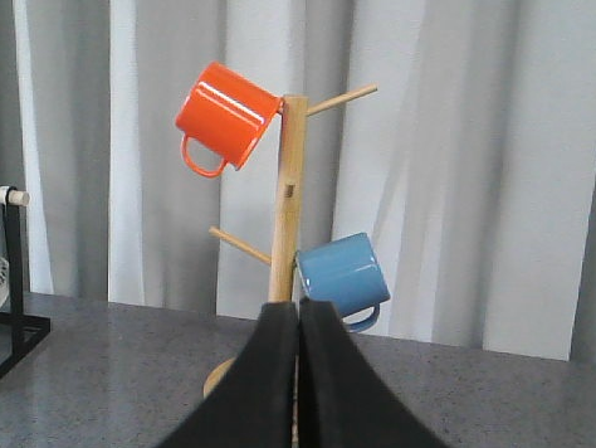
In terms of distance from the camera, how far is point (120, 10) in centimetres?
65.5

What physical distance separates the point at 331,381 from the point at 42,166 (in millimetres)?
727

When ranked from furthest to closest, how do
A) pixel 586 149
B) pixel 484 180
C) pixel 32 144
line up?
pixel 32 144 → pixel 484 180 → pixel 586 149

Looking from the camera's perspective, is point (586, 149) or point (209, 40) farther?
point (209, 40)

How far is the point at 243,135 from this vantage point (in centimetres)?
49.9

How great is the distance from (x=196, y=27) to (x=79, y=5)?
144mm

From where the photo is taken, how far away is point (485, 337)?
71.9 cm

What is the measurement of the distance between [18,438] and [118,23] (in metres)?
0.42

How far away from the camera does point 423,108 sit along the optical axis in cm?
63.3

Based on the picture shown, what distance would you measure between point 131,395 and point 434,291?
344 millimetres

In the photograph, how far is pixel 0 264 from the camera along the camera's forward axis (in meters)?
0.60

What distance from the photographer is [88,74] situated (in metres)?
0.72

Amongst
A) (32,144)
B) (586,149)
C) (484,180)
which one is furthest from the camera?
(32,144)

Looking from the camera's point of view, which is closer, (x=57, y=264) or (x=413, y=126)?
(x=413, y=126)

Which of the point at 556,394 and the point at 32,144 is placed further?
the point at 32,144

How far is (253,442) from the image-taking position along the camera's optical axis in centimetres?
7.0

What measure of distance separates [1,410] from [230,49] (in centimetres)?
41.3

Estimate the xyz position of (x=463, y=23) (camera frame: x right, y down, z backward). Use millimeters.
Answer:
(163, -198, -606)

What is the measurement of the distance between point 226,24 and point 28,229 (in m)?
0.35

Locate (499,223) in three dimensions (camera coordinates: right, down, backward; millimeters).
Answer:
(217, -1, -670)

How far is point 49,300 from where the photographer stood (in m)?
0.76

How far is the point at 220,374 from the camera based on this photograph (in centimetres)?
61.9

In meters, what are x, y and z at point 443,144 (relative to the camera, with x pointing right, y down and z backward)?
(0.153, -0.084, -0.650)
